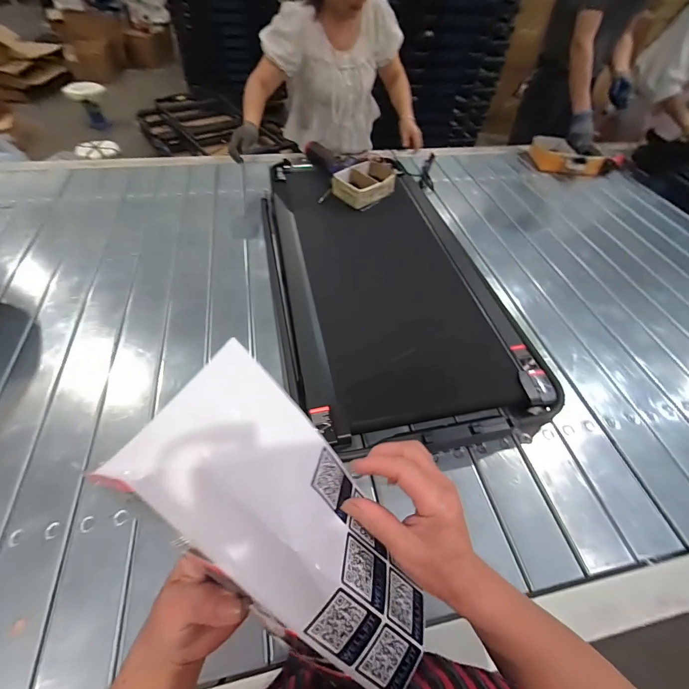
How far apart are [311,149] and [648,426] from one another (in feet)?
4.09

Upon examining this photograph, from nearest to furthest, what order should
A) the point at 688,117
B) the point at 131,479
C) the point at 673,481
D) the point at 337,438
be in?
the point at 131,479, the point at 337,438, the point at 673,481, the point at 688,117

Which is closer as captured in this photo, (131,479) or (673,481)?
(131,479)

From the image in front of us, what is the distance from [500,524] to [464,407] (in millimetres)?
228

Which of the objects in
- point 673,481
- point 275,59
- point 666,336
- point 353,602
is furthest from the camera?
point 275,59

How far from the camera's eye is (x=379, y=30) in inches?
47.93

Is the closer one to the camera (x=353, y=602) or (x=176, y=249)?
(x=353, y=602)

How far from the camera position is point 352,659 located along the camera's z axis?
0.23 meters

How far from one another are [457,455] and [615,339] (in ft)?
1.94

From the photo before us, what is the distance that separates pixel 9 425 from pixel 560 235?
167.1cm

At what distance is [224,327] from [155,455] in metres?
0.70

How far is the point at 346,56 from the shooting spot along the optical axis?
1.21 m

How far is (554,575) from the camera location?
21.48 inches

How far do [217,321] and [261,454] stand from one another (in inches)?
27.88

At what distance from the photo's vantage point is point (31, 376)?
731 mm

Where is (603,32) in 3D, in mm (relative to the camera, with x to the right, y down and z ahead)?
(1171, -1412, 1541)

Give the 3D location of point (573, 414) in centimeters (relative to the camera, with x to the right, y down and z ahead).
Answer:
(49.6, 15.2, 74.1)

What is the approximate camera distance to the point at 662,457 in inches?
27.23

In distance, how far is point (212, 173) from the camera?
134.3 cm

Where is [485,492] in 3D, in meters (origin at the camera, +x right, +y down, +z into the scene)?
(0.258, 0.270, 0.621)

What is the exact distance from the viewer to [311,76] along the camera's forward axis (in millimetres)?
1223

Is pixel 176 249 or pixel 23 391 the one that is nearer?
pixel 23 391

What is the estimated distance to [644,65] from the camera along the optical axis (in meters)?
1.79
